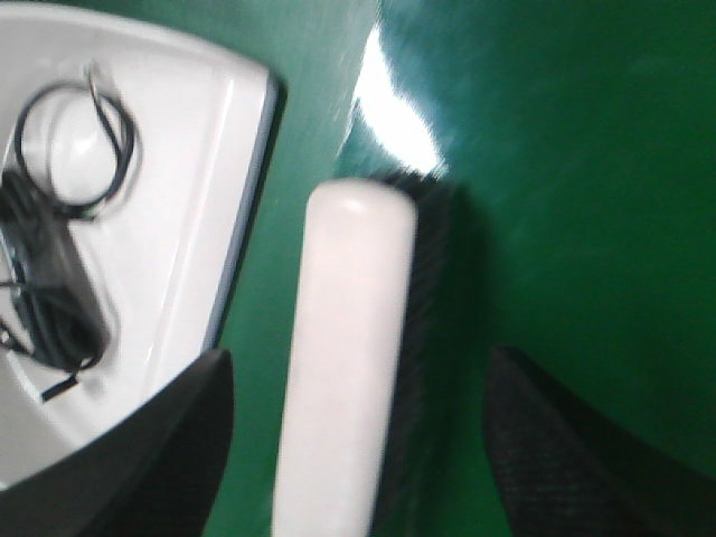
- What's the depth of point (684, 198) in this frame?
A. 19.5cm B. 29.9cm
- A. 19.5cm
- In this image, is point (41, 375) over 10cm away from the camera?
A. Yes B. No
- A. Yes
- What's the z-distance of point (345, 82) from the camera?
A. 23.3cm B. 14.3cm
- A. 23.3cm
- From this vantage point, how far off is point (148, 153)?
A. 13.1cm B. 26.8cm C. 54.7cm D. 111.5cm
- B. 26.8cm
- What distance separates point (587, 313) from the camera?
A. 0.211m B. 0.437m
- A. 0.211m
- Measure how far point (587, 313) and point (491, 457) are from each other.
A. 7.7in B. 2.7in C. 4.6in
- C. 4.6in
